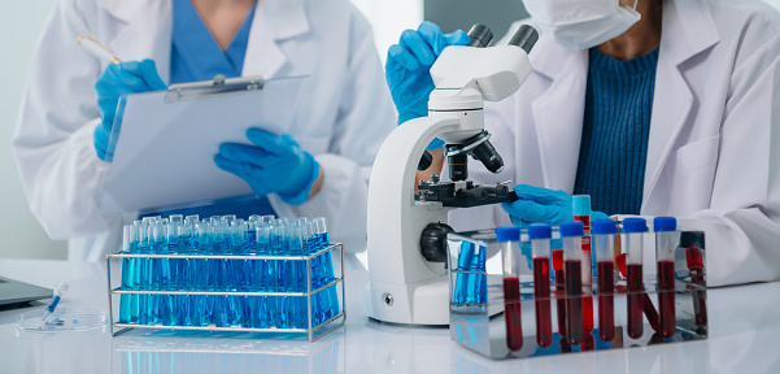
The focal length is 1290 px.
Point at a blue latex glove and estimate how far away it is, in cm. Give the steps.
Pixel: (417, 68)
Edges: (399, 124), (431, 22)
Apparent size = √((431 - 399)² + (124 - 22)²) = 107 px
Actual size ≈ 13.6 cm
Depth = focal length × actual size / apparent size = 1290 × 13.6 / 107 = 164.0 cm
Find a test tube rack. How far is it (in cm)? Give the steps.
Pixel: (492, 313)
Edges: (450, 295), (705, 313)
Apparent size = √((705 - 450)² + (313 - 295)²) = 256 px
Actual size ≈ 24.4 cm
Depth = focal length × actual size / apparent size = 1290 × 24.4 / 256 = 123.0 cm
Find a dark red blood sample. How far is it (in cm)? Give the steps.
Pixel: (543, 301)
Edges: (540, 257), (544, 347)
Apparent size = √((544 - 540)² + (347 - 257)²) = 90 px
Actual size ≈ 8.4 cm
Depth = focal length × actual size / apparent size = 1290 × 8.4 / 90 = 120.4 cm
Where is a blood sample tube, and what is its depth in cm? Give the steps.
Pixel: (587, 257)
Edges: (582, 195), (589, 331)
Apparent size = √((589 - 582)² + (331 - 195)²) = 136 px
Actual size ≈ 13.4 cm
Depth = focal length × actual size / apparent size = 1290 × 13.4 / 136 = 127.1 cm
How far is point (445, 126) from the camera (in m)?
1.341
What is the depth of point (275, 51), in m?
2.060
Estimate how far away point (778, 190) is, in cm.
161.6
